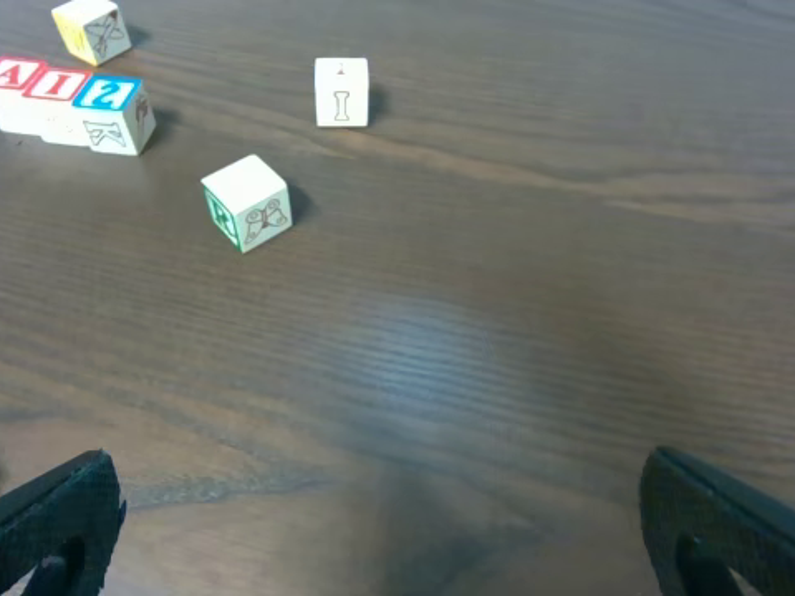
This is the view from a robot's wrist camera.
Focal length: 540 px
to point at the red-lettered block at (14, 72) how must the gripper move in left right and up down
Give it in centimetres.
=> left: 20.0 centimeters; up: 6.2 centimeters
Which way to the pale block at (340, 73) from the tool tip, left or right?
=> left
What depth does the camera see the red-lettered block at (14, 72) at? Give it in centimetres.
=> 29.6 centimeters
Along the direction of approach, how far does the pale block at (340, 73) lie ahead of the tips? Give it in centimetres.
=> 25.6 centimeters
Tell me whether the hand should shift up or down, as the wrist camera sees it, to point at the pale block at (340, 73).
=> up
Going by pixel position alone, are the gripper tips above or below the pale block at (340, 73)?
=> below
